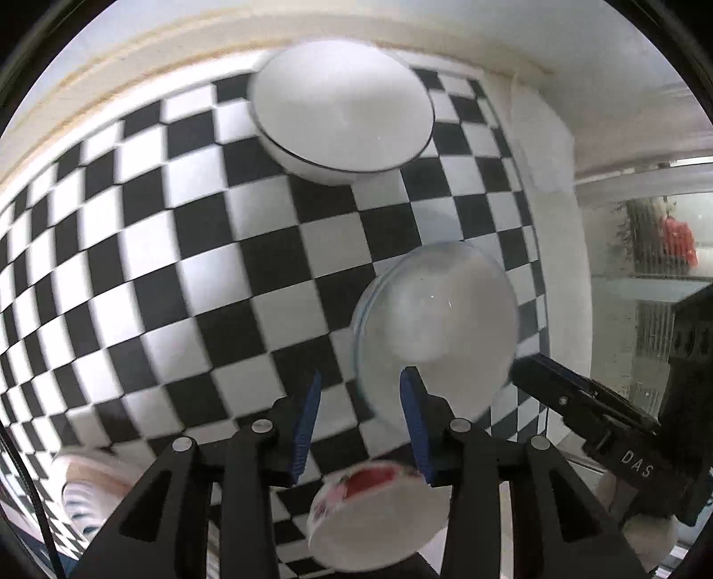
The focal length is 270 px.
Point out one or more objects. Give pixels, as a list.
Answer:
- blue-rimmed bowl [437, 330]

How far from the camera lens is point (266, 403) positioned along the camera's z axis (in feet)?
0.569

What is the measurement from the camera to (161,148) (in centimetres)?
13.6

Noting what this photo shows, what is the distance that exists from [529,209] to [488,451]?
275 millimetres

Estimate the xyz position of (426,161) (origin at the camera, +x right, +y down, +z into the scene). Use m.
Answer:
(0.056, -0.117, 0.200)

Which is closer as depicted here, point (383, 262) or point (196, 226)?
point (196, 226)

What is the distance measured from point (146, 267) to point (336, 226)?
0.136m

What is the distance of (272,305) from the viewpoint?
0.171 m

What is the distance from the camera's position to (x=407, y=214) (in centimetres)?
19.7

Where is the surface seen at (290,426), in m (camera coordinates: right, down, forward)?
(-0.022, 0.039, 0.080)

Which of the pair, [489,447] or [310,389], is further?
[310,389]

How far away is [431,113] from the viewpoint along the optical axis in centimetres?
13.2

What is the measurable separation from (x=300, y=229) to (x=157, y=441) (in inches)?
7.63

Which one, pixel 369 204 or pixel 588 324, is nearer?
pixel 369 204

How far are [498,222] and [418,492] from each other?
236 millimetres

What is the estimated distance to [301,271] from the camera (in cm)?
17.6

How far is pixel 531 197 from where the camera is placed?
0.243 metres

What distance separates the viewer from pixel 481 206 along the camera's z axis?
0.220 metres
